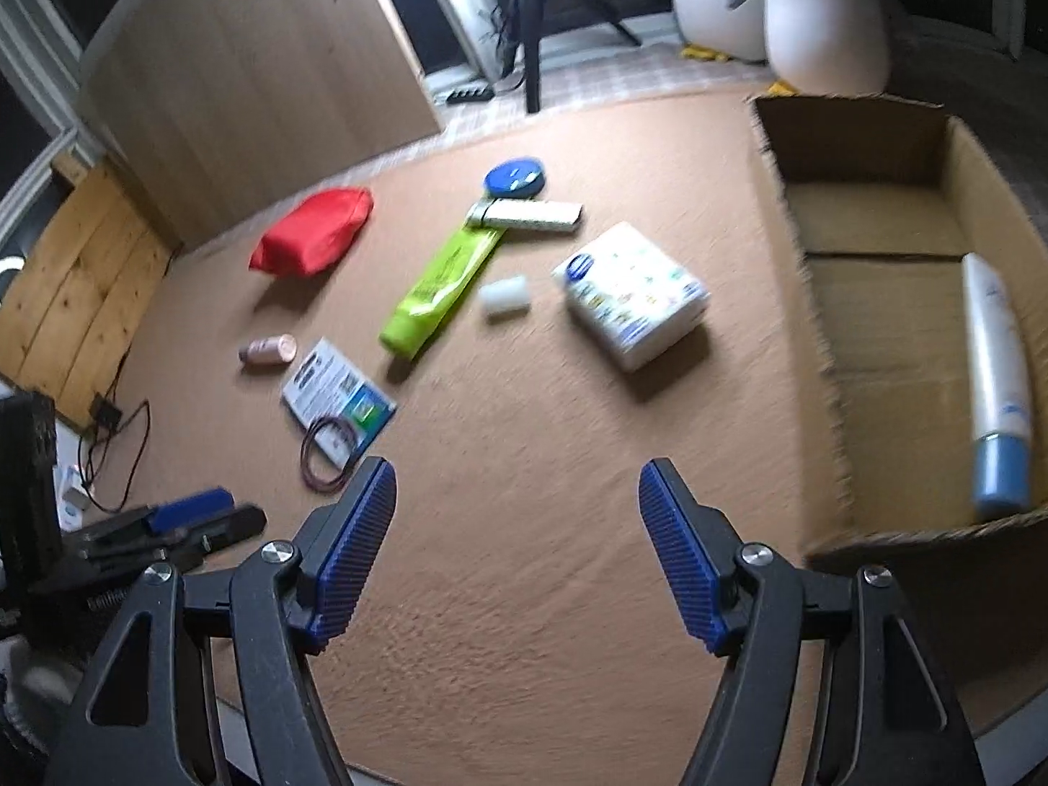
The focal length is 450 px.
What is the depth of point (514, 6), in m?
0.39
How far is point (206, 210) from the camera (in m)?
0.58
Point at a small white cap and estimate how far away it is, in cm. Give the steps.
Position in the image: (507, 296)
Endpoints: (480, 302), (528, 291)
Size in pixels = sqrt((528 - 480)**2 + (302 - 291)**2) = 49 px
Actual size ~ 3.1 cm
Depth = focal length * actual size / size in pixels = 450 * 3.1 / 49 = 28.5 cm
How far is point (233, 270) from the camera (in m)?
0.50
